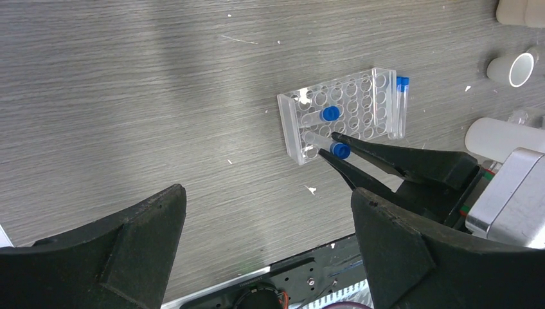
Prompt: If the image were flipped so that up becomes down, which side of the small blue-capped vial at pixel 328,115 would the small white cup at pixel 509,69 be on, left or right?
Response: right

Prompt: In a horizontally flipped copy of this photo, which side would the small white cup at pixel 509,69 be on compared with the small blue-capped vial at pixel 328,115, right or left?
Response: left

